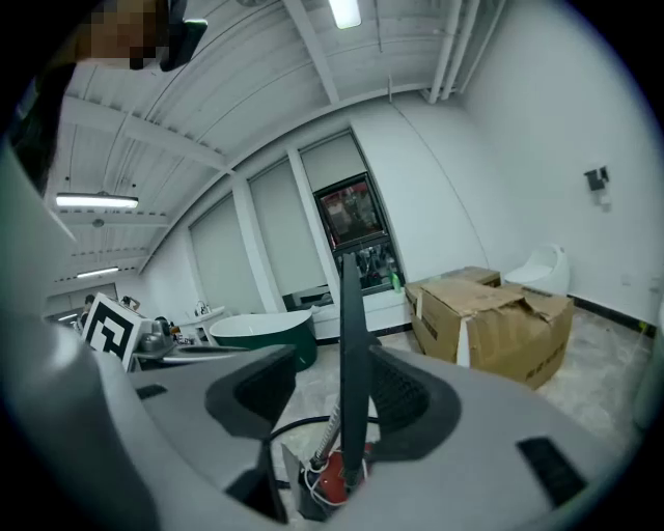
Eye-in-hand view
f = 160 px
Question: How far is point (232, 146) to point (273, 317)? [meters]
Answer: approx 2.329 meters

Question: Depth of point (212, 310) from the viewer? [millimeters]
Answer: I'd estimate 2266 millimeters.

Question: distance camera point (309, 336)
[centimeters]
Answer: Somewhere near 148.4 centimeters.

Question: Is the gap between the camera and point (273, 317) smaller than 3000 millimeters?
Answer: Yes.

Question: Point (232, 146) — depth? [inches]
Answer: About 62.7 inches from the camera.

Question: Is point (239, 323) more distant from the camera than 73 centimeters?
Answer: Yes.

